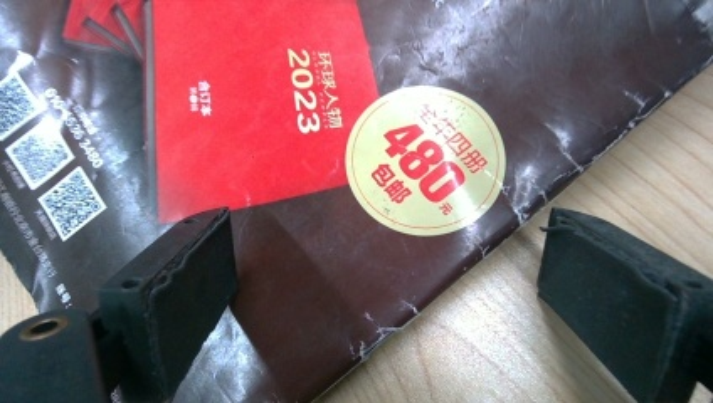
Seen from the camera, which is farther off, the point at 607,115 or the point at 594,319?
Answer: point at 607,115
Give the depth of the point at 575,341 relative to the camera. Report lengths in millimeters. Roughly is fine. Just the number.
Answer: 92
i need the depth for the round yellow price sticker at 426,158
Report lengths in millimeters. Roughly is fine. Just the number.
Answer: 90
depth of the cover at 545,76
Report lengths in millimeters. Roughly is fine. Just the number.
Answer: 92
Work out how far the cover at 545,76 is from the round yellow price sticker at 426,158. Report lengths in millimeters. Roughly is fine. Just the number.
Answer: 37
Any idea how far the point at 380,108 is from the point at 594,319? Report lengths in millimeters. Roughly is fine. Just the number.
Answer: 66
What's the length of the vector from the point at 575,341 to the point at 607,153? Report lengths in millimeters. Roughly is fine. Just the number.
Answer: 62
